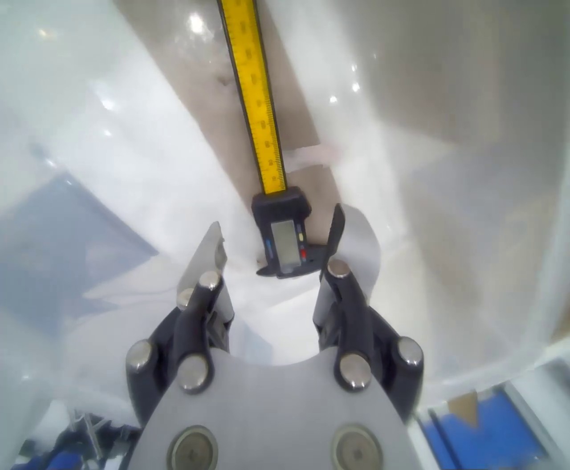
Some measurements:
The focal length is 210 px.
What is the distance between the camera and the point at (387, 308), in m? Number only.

0.209

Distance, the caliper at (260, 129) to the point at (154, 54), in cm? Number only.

6.1

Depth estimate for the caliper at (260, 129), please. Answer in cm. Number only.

10.6

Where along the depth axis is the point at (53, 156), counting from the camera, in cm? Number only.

11.9

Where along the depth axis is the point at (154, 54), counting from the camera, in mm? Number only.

97

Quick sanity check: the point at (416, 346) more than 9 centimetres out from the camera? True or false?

False

